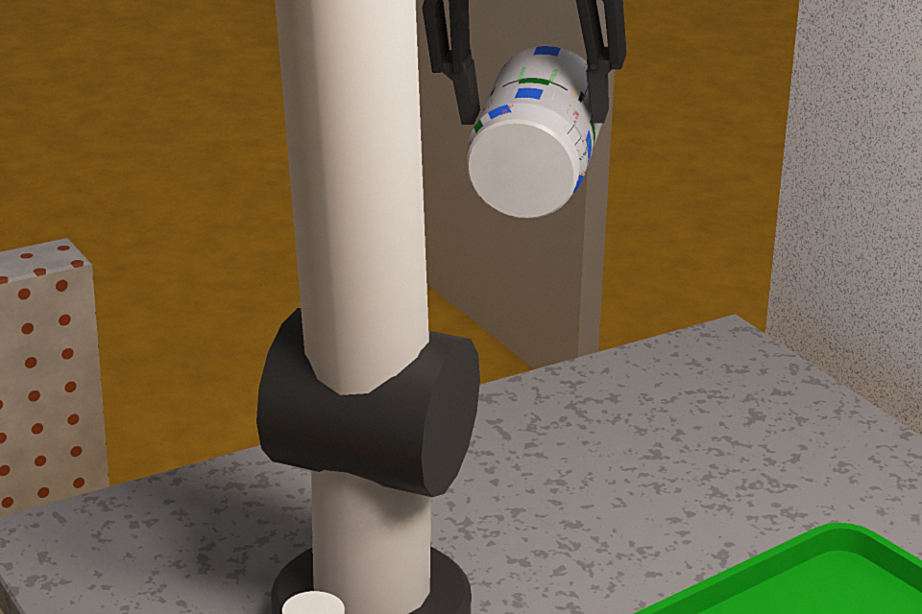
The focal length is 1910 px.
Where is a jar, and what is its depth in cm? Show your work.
Position in the image: (533, 134)
Endpoints: (481, 110), (591, 154)
Apparent span = sqrt((591 - 481)**2 + (154 - 110)**2) = 118 px
True span ~ 8.1 cm
Distance = focal length * true span / apparent span = 1910 * 8.1 / 118 = 131.1 cm
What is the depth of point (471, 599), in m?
1.194
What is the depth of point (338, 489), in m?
1.124
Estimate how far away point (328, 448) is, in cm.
110.0
